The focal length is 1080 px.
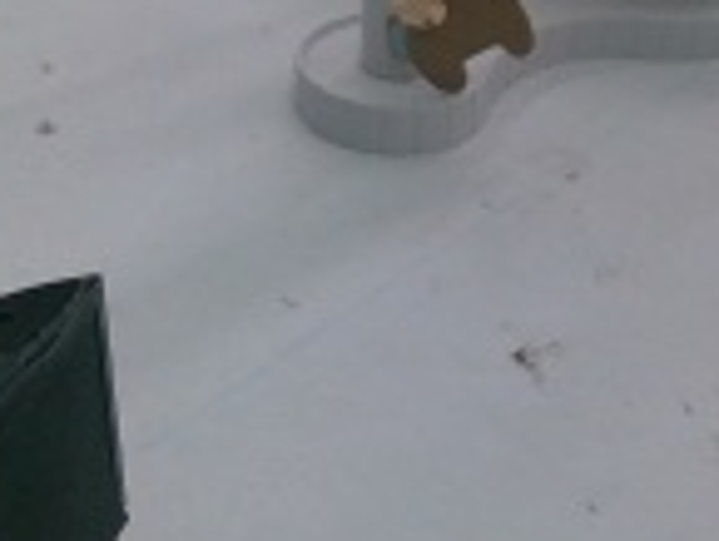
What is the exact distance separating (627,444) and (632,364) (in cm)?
2.5

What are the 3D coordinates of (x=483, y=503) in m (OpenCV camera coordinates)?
(0.026, 0.048, 0.216)

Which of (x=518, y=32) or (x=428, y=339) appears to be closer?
(x=428, y=339)

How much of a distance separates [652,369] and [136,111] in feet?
0.557

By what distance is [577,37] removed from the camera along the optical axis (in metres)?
0.355

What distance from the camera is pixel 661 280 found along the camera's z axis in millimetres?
273

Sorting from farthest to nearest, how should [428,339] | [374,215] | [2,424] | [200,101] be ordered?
[200,101] > [374,215] > [428,339] > [2,424]

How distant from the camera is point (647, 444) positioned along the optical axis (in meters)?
0.230

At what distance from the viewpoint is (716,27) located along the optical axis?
0.358 m

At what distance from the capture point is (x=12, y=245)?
27.4cm

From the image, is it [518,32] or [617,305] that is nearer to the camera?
[617,305]

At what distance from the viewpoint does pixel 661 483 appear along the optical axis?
222mm

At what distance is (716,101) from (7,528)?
0.309 meters

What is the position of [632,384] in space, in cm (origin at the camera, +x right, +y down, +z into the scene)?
(6.3, 2.6, 24.4)

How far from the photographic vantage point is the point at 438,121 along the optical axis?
1.019 ft

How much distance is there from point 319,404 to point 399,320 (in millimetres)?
33

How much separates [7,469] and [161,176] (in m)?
0.227

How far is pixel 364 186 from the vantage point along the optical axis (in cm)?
30.0

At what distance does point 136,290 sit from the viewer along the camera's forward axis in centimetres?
26.4

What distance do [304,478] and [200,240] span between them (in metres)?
0.083

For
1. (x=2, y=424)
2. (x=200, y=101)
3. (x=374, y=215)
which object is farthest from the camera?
(x=200, y=101)

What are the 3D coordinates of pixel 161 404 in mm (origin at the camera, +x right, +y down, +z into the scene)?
(-43, 29, 235)
